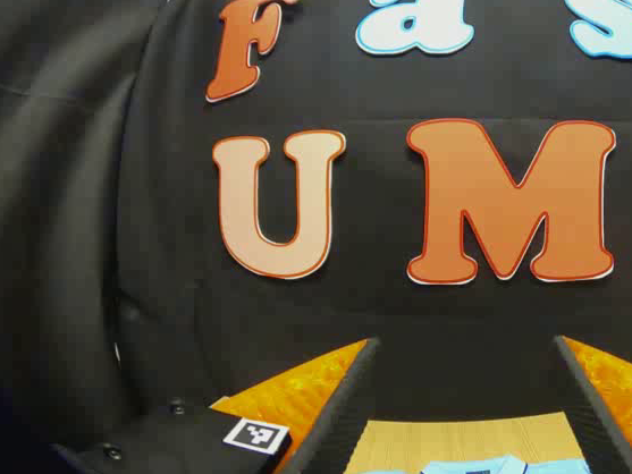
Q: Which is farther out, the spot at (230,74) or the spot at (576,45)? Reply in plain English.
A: The spot at (230,74) is the more distant one.
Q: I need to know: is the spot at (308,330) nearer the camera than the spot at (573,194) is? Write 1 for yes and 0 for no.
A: 0
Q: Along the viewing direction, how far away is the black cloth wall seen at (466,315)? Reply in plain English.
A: 58.6 cm or so.
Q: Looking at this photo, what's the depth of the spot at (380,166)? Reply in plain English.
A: It's about 62.1 cm away.
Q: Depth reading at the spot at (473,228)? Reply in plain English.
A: The spot at (473,228) sits about 55.8 cm away.
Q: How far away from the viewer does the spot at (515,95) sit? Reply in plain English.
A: About 51.5 cm from the camera.
